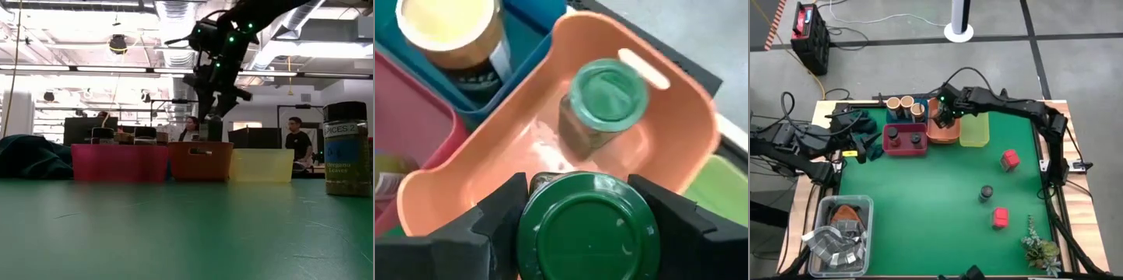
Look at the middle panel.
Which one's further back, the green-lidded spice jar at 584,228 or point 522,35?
Point 522,35.
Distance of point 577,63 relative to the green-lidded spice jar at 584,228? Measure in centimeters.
18.9 cm.
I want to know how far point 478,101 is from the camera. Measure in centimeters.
22.6 cm.
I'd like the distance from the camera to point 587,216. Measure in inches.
3.0 in.
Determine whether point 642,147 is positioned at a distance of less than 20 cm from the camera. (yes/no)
No.
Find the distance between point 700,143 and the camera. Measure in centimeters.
17.8 cm.
